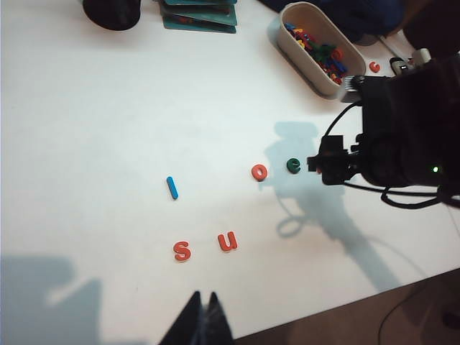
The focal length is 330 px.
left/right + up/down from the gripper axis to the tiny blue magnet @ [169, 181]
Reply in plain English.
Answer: To line the gripper up with the tiny blue magnet @ [169, 181] in its own frame, it should move 8.3 cm to the left and 14.2 cm down.
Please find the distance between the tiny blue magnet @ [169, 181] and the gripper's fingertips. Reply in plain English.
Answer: The tiny blue magnet @ [169, 181] sits 35.3 cm from the gripper's fingertips.
